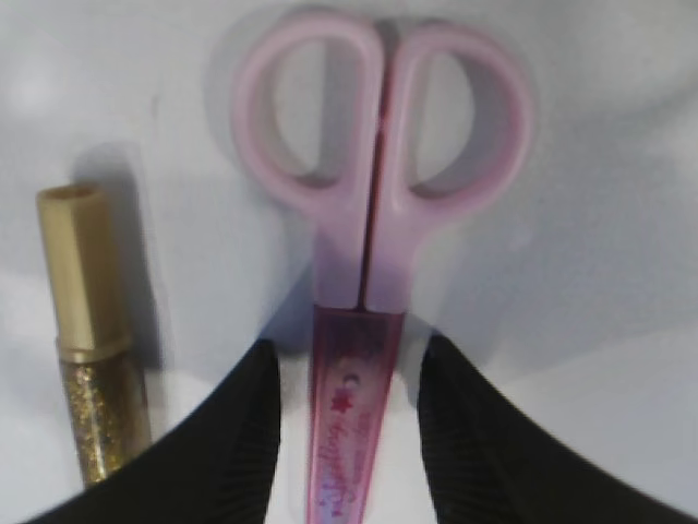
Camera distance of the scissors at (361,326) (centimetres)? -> 11 cm
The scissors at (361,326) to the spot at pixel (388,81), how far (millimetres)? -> 48 mm
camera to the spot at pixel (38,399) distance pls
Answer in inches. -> 5 in
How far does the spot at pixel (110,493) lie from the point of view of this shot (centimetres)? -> 6 cm
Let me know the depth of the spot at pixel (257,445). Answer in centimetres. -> 9 cm
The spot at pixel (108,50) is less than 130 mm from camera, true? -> yes
